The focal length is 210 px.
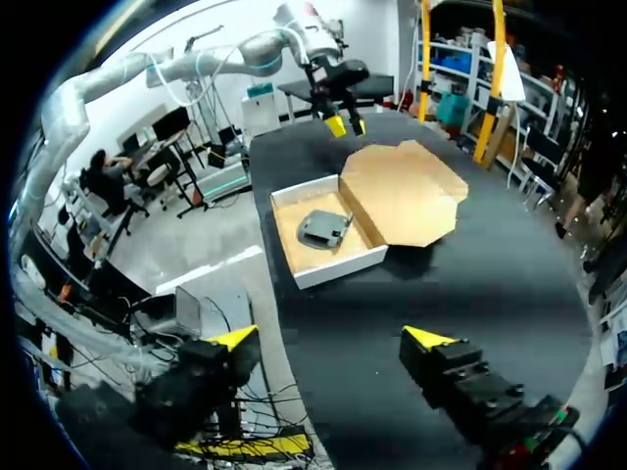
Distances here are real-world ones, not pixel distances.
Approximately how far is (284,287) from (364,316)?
0.430 ft

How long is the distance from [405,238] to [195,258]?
5.054 feet

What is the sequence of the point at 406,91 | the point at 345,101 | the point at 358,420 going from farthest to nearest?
the point at 406,91, the point at 345,101, the point at 358,420

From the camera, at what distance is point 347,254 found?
337mm

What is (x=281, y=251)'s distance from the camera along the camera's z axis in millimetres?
357

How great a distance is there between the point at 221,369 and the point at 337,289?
0.816 ft

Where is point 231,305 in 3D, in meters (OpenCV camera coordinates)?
(-0.520, 0.297, 1.000)

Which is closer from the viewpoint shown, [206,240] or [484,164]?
[206,240]

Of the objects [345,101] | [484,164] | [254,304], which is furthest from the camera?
[484,164]

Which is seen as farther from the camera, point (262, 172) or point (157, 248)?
point (157, 248)

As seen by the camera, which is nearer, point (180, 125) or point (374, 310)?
point (374, 310)

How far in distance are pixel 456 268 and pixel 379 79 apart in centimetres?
146.6

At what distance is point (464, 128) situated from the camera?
2.021m

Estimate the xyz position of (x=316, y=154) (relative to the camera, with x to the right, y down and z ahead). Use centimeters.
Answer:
(-3.0, -27.9, 54.4)

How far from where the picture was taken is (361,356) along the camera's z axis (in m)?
0.246

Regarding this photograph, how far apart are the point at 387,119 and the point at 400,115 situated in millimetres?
125

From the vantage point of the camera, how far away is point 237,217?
1.538 m

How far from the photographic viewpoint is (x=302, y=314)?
288 millimetres

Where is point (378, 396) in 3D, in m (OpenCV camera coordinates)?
(0.066, 0.188, 0.212)

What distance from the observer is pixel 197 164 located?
2328 mm

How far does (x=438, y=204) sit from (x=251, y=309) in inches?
41.80

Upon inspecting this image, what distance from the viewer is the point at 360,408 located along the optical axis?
205mm

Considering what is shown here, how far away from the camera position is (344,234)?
357mm
